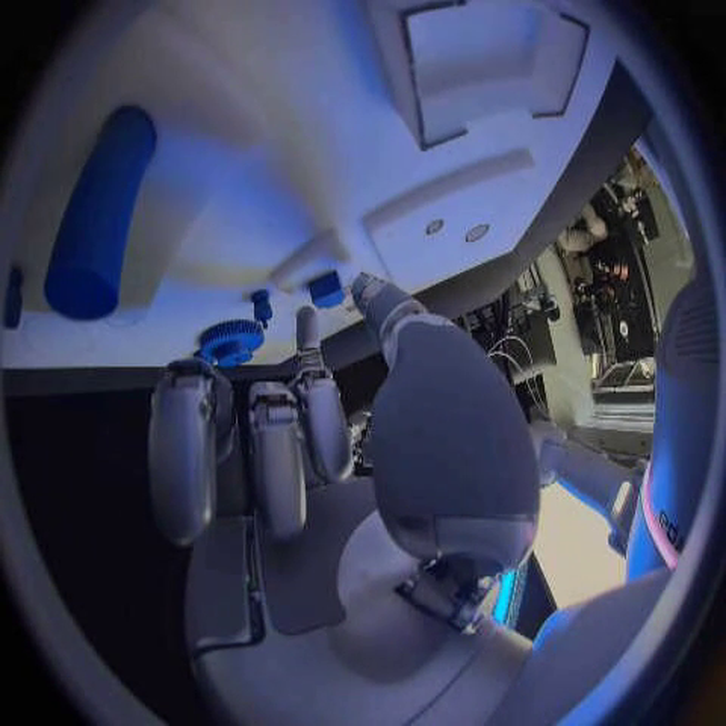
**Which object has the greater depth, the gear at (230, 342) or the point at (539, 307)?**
The point at (539, 307).

